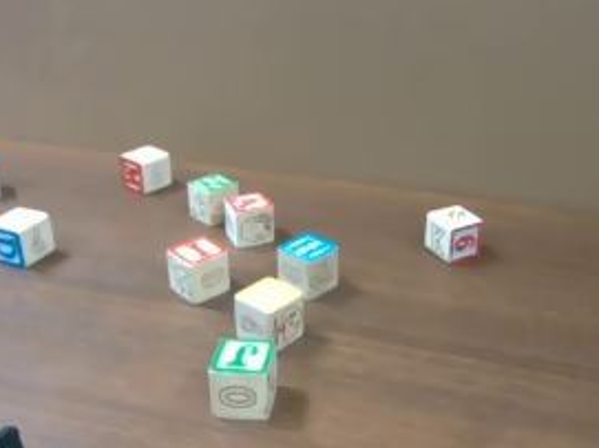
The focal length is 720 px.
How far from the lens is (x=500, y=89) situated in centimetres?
57.5

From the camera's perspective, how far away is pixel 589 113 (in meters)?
0.558

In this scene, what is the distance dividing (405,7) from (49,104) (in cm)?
37.0

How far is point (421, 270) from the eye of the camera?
0.507m

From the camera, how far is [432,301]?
0.470 metres

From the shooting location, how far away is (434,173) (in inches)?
24.66

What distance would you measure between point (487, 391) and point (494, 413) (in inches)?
0.67

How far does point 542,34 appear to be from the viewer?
544 mm

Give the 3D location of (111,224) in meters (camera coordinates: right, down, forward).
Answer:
(-0.145, 0.000, 0.581)

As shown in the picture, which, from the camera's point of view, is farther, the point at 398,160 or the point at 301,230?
the point at 398,160

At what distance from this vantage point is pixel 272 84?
64.2 centimetres

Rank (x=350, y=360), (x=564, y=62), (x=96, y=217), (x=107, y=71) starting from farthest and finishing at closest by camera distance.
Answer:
(x=107, y=71) → (x=96, y=217) → (x=564, y=62) → (x=350, y=360)

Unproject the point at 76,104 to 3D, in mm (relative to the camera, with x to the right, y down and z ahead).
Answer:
(-215, -117, 721)

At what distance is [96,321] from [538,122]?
1.220 feet

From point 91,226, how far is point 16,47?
24.4cm

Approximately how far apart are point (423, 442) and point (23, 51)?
1.828 feet

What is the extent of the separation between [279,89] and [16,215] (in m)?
0.243

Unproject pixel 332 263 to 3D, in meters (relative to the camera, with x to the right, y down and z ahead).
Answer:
(0.023, 0.026, 0.474)

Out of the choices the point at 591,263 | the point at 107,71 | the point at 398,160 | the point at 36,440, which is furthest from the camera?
the point at 107,71

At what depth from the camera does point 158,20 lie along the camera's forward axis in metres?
0.652

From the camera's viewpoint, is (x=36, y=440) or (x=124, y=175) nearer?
(x=36, y=440)

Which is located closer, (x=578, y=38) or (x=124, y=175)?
(x=578, y=38)

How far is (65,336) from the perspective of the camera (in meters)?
0.444
